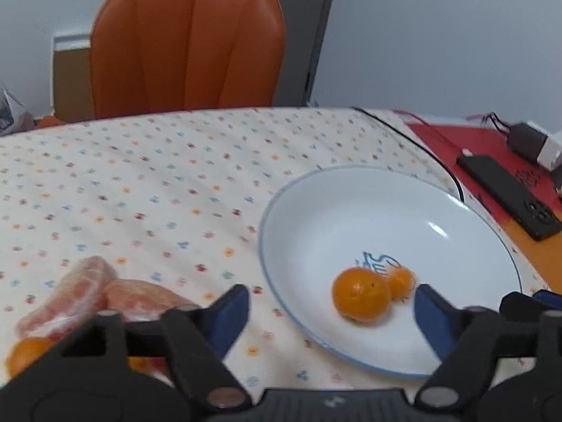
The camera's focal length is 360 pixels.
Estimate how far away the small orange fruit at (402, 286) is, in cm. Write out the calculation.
Physical size ≈ 2.5 cm
Edges: (397, 267), (406, 299)
Apparent size = √((406 - 397)² + (299 - 267)²) = 33 px
Depth = focal length × physical size / apparent size = 360 × 2.5 / 33 = 27.3 cm
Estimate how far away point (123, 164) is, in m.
0.323
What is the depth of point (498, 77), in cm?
90.5
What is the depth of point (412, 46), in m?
1.216
